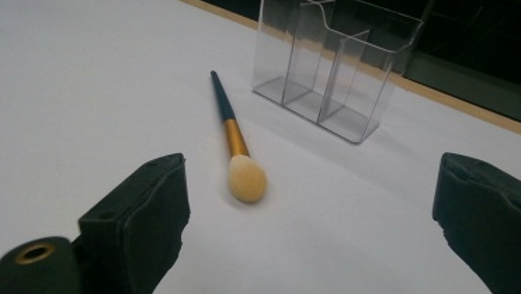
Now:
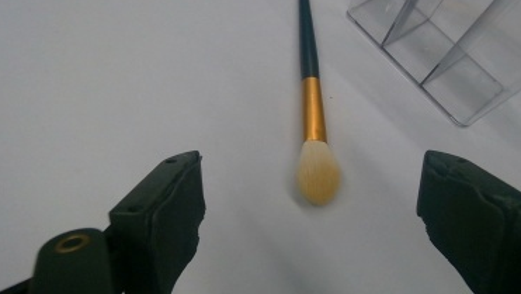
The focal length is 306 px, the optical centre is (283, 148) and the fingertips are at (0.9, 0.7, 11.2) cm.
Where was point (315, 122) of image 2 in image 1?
[238, 145]
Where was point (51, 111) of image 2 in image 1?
out of view
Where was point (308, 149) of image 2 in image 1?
[236, 160]
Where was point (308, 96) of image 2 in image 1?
[229, 130]
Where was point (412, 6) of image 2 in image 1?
[292, 81]
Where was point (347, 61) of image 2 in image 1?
[258, 115]
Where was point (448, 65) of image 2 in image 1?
[331, 111]
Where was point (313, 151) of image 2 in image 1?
[241, 161]
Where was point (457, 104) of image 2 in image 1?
[347, 132]
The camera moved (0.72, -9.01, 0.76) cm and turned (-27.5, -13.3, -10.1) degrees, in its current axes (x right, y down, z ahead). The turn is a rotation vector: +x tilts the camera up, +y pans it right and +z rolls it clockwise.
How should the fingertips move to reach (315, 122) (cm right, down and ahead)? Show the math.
In image 1: (238, 145)
Lens distortion: small
With the camera's turn undone = (238, 145) rotated by (27.5, 13.3, 10.1) degrees = (325, -17)
Shift in y = -17 - 122 = -139 px
Pixels from centre = -17 - 148 = -165 px
Depth = (focal length * move down - pixels from centre * move ahead) / shift = (306 * (-9.01) - (-165) * 0.76) / (-139) = (-2757.06 - (-125.4)) / (-139) = -2631.66 / (-139) = 18.9 cm
Right of the camera = (x - centre x) * depth / focal length = (315 - 283) * 18.9 / 306 = 2.0 cm
Down from the camera = (y - centre y) * depth / focal length = (122 - 148) * 18.9 / 306 = -1.6 cm
Offset = (right, down, depth) - fingertips = (2.0, -1.6, 18.9) - (0.9, 0.7, 11.2) = (1.1, -2.3, 7.7) cm
Between the fingers? no
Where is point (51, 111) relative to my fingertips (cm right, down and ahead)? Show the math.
In image 1: out of view, so can't triangulate
Depth by eye ≈ 18.3 cm
Right of the camera = (x - centre x) * depth / focal length = (51 - 283) * 18.3 / 306 = -13.9 cm
Down from the camera = (y - centre y) * depth / focal length = (111 - 148) * 18.3 / 306 = -2.2 cm
Offset = (right, down, depth) - fingertips = (-13.9, -2.2, 18.3) - (0.9, 0.7, 11.2) = (-14.8, -2.9, 7.1) cm
Between the fingers? no
